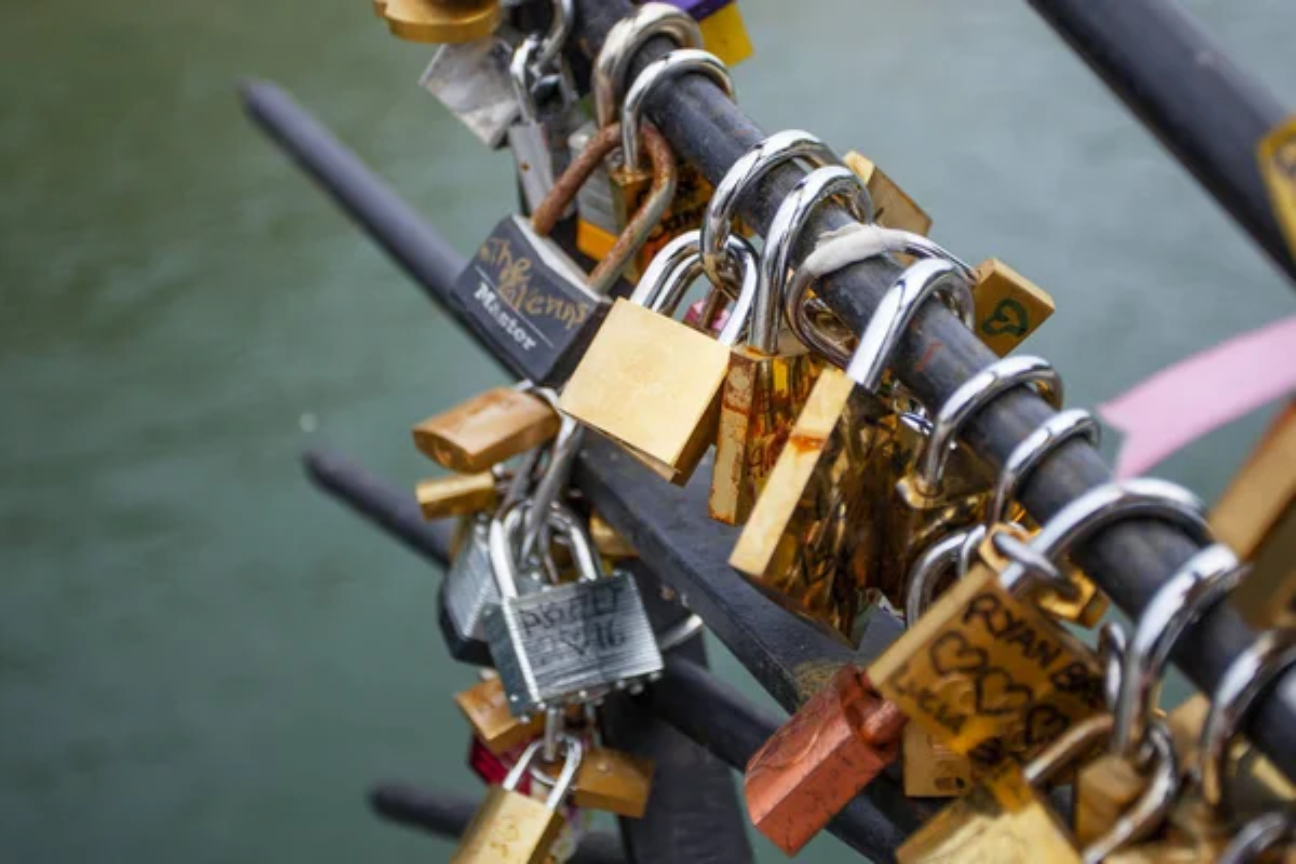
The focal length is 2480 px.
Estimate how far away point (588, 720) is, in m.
0.849
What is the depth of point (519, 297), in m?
0.775
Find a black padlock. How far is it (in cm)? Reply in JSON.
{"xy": [547, 277], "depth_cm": 77.0}
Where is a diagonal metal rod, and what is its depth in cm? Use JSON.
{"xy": [666, 698], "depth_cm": 83.7}
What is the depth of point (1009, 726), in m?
0.568
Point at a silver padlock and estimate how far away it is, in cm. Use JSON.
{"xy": [564, 625], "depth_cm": 79.3}
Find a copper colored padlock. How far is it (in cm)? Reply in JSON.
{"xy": [821, 759], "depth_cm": 60.8}
